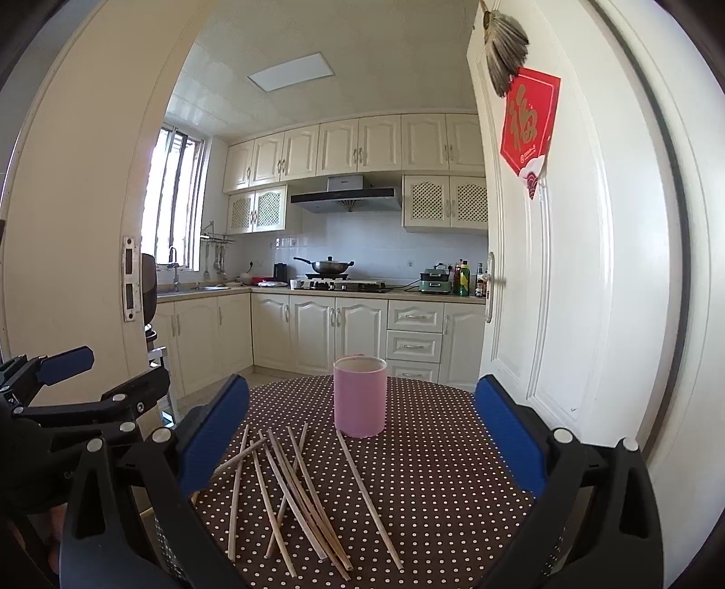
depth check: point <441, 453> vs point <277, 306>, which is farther point <277, 306>
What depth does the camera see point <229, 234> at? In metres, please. 2.61
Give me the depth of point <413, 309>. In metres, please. 1.92
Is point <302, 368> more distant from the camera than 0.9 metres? Yes
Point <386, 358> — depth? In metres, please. 2.01
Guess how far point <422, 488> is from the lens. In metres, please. 0.26
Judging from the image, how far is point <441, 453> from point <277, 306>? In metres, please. 2.05
